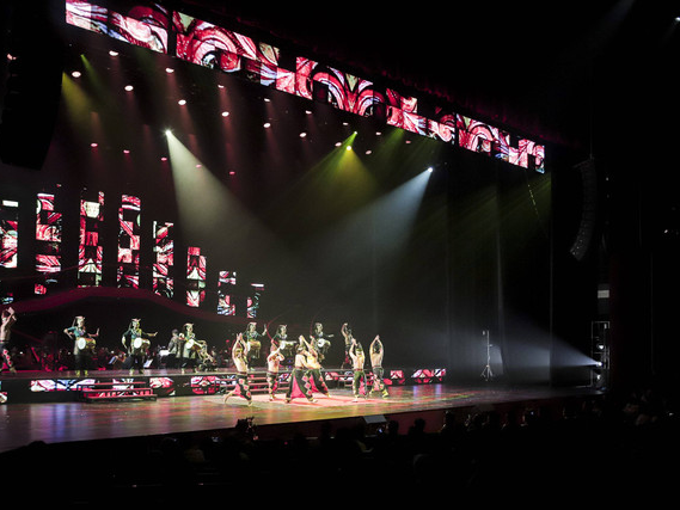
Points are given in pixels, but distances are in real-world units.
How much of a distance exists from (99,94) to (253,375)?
752 centimetres

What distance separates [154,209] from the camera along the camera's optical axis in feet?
60.2

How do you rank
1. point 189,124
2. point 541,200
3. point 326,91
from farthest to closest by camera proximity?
point 541,200 → point 189,124 → point 326,91

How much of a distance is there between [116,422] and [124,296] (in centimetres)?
894

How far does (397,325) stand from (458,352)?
7.01ft

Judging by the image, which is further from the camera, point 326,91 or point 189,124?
point 189,124

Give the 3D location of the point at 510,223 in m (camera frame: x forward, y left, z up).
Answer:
(18.70, -5.01, 0.91)

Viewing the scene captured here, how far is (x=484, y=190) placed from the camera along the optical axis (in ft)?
61.5

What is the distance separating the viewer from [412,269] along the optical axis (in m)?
20.1

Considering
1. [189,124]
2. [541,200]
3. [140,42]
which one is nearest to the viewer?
[140,42]

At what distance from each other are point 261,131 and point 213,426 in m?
9.23

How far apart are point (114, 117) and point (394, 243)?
30.6 ft

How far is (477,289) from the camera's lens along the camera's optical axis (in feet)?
62.7

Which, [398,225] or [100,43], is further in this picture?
[398,225]

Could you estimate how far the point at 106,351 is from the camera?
17.0 m

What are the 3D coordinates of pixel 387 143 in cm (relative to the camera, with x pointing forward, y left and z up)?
(1673, -126, 293)

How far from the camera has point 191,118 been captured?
15.0 meters

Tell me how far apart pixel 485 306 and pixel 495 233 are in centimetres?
220

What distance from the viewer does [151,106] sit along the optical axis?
13741 millimetres

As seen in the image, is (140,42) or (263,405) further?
(263,405)

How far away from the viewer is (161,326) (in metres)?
18.8

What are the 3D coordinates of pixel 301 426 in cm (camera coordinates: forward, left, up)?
(914, 55, -248)

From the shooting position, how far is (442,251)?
1986 centimetres
